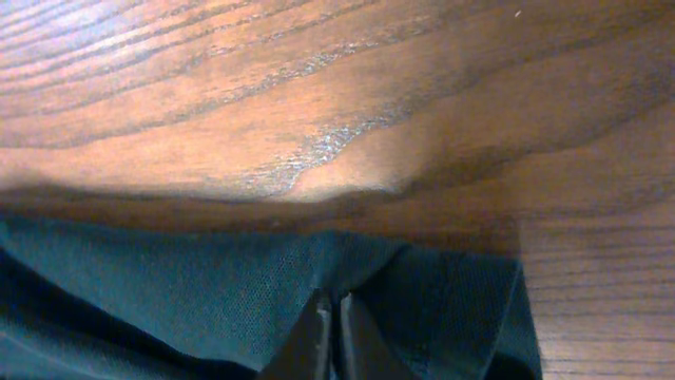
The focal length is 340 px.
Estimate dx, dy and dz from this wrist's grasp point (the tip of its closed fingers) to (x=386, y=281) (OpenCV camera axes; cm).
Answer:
(1.6, -0.6, 1.1)

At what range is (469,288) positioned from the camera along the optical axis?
0.096 metres

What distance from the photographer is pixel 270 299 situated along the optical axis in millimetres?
119

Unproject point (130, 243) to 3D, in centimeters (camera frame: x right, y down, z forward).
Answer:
(-8.6, 2.3, 14.3)

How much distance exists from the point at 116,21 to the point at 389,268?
0.148 metres

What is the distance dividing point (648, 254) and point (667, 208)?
1.3 centimetres

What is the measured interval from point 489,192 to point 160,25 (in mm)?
137

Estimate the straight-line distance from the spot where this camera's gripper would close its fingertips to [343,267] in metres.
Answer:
0.018

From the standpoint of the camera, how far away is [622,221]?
90mm

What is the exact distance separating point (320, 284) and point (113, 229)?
0.103 metres

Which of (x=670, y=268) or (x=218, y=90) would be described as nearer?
(x=670, y=268)

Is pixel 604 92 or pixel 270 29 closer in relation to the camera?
pixel 604 92

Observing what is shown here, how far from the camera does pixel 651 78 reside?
85 mm

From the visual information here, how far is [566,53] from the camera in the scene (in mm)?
90

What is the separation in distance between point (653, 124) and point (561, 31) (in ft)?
0.108

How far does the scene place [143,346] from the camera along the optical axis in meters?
0.148

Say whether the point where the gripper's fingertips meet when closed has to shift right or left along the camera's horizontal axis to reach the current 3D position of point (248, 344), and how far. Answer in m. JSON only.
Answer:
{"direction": "left", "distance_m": 0.031}

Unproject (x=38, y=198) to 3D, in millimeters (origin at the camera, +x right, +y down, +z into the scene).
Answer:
(-152, 5, 173)

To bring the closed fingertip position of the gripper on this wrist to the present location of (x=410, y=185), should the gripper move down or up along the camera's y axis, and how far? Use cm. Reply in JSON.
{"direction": "up", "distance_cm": 3.6}

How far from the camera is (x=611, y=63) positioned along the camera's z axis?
0.087 metres

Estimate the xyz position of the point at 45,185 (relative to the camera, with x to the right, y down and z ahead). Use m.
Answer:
(-0.145, -0.002, 0.170)

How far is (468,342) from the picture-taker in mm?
95

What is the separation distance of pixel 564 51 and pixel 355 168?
6.6cm

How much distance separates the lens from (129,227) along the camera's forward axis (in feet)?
0.503

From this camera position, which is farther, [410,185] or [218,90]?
[218,90]
